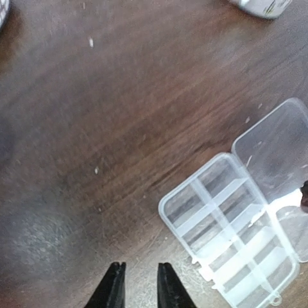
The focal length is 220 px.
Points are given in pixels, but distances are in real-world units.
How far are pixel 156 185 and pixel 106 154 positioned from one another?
4.3 centimetres

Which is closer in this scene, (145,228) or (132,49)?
(145,228)

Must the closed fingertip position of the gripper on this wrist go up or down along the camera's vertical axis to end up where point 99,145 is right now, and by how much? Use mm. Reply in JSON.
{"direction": "up", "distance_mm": 62}

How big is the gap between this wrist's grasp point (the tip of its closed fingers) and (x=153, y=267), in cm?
6.1

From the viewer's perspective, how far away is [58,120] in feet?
0.51

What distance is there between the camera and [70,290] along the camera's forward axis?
0.440ft

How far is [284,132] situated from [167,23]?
0.15 m

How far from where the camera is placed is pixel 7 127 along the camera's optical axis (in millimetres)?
149

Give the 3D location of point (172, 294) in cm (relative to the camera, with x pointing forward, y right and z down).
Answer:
(6.5, 0.7, 4.9)

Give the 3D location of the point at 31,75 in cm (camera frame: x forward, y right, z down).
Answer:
(15.9, -10.6, -7.0)

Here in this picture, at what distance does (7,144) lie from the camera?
147 mm

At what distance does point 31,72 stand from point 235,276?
243 millimetres

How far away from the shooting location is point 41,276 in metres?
0.13

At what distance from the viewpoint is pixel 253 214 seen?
16.0 cm

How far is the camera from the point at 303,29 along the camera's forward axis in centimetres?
21.1

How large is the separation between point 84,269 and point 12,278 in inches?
2.61

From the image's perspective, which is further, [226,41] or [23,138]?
[226,41]

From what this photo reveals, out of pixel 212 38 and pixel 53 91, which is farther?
pixel 212 38

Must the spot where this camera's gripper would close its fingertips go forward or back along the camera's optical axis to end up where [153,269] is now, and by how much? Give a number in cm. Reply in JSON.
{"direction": "forward", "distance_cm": 5.4}

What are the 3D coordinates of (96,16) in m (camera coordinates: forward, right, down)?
(0.175, -0.053, -0.134)

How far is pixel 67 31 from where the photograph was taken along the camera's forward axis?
6.67 inches

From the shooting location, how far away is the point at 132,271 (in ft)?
0.47

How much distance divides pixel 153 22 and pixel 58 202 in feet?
0.59

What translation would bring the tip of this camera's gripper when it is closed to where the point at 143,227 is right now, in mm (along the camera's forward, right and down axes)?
(58, -2, -3)

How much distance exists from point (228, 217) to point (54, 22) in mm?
237
